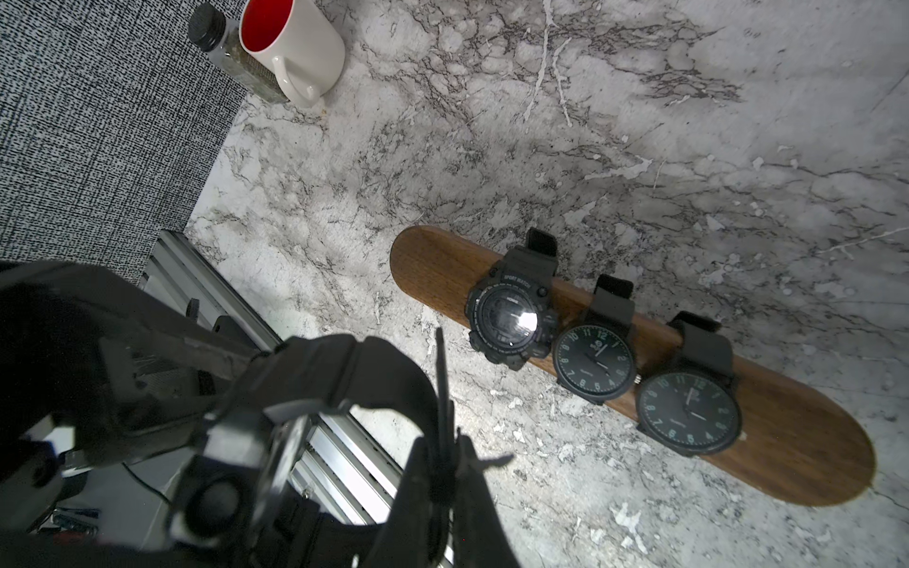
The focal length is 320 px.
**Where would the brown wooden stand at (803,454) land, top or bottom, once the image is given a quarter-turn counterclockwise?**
Top

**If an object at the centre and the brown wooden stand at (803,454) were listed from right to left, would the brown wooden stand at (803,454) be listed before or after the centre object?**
Before

